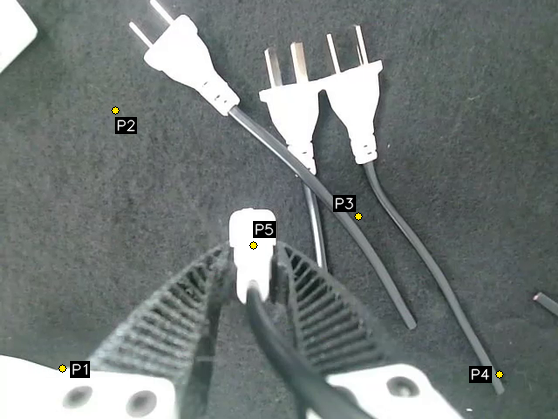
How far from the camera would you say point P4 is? approx. 18.4 centimetres
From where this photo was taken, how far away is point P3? approx. 17.5 centimetres
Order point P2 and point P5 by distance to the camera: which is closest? point P5
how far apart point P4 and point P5 approx. 14.2 centimetres
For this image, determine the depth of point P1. approx. 20.0 centimetres
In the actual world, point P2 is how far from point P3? approx. 11.7 centimetres
